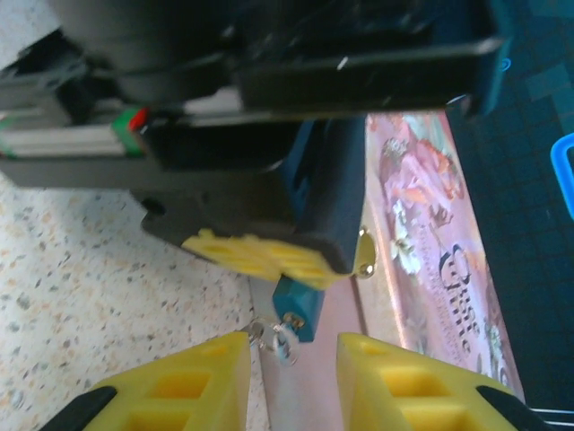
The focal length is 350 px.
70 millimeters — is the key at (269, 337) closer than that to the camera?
No.
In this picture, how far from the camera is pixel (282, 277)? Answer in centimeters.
About 12.5 centimeters.
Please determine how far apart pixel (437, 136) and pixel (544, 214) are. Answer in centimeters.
About 37.2 centimeters.
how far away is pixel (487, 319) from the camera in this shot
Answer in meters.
About 0.238 meters.
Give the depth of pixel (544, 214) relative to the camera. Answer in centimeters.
About 51.0 centimeters.
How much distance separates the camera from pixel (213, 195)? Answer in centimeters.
About 6.7 centimeters.
